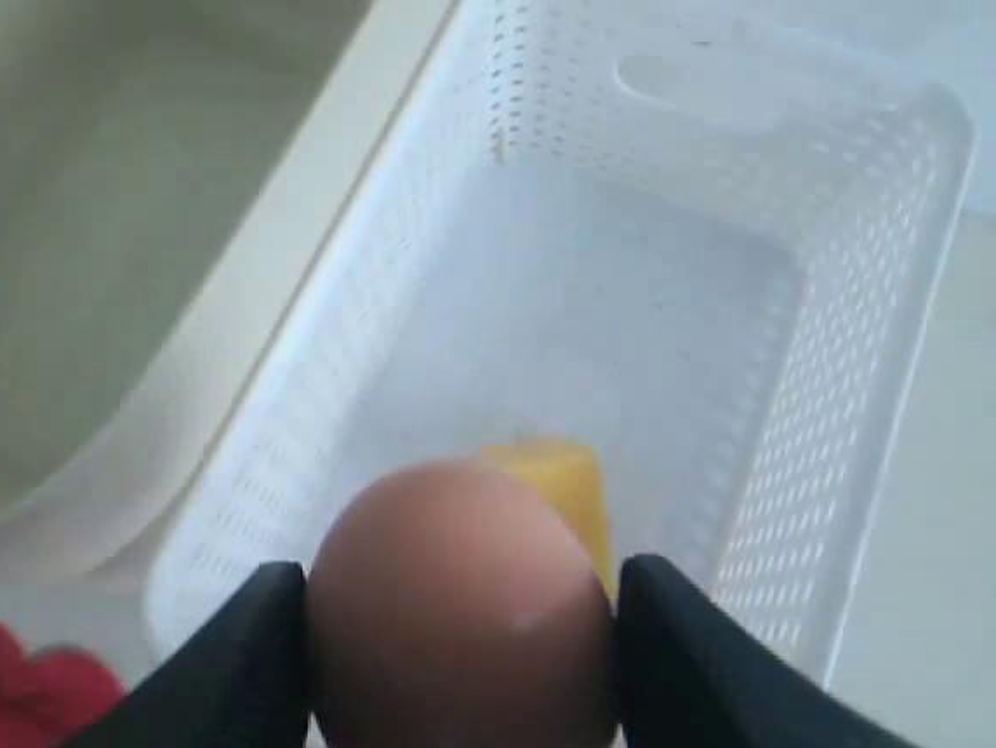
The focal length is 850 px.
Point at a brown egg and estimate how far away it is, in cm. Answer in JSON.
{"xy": [459, 613], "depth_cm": 9.6}
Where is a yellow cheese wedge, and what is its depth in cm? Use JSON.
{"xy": [560, 468], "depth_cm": 24.4}
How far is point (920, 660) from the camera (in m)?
0.273
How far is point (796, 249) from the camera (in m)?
0.314
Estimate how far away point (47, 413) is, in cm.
30.2
